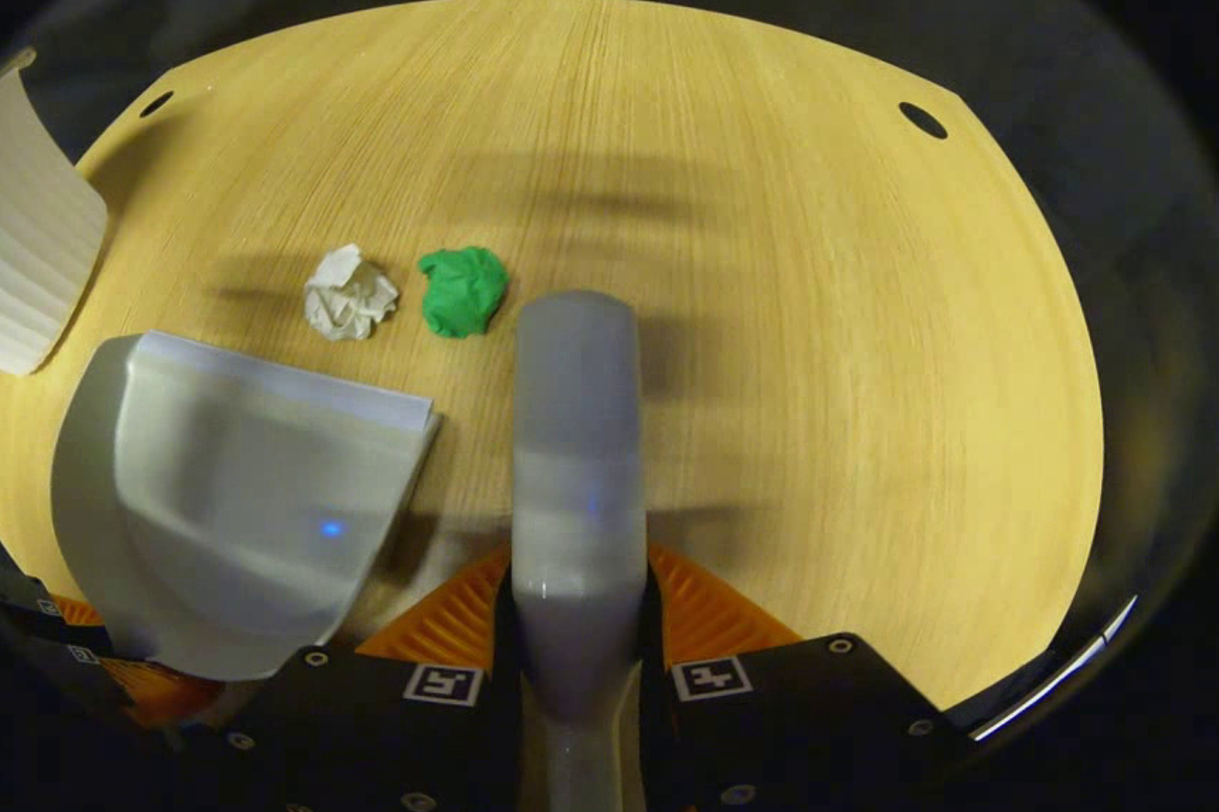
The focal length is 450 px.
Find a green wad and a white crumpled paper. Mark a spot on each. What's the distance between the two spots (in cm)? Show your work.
Green wad: pixel (464, 289), depth ≈ 16.8 cm
White crumpled paper: pixel (349, 294), depth ≈ 16.7 cm
Difference in the image plane ≈ 4.8 cm
Depth difference = 16.8 - 16.7 = 0.1 cm
Total distance = √(difference in the image plane² + depth difference²) = √(4.8² + 0.1²) = 4.8 cm
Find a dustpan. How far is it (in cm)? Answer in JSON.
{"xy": [233, 496], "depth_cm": 15.4}
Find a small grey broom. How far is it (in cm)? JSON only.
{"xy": [576, 425], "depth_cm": 11.4}
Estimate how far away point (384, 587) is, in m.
0.145
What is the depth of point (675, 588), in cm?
10.2
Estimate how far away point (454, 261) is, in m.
0.172
